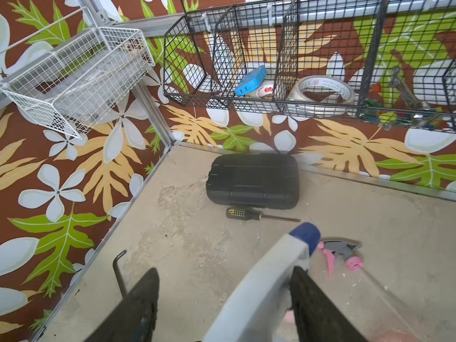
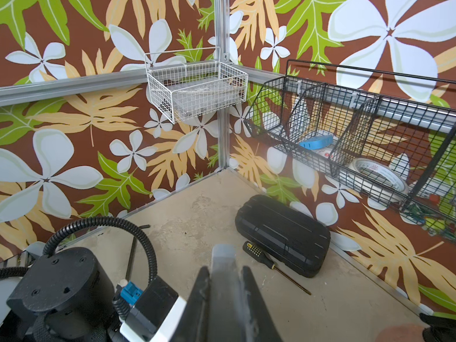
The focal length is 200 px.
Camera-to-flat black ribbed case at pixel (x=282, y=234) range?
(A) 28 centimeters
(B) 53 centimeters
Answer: B
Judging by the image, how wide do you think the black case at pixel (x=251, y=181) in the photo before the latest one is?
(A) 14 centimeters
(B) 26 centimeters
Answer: A
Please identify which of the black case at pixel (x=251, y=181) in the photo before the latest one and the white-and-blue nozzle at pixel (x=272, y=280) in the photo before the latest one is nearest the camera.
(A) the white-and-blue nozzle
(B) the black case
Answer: A
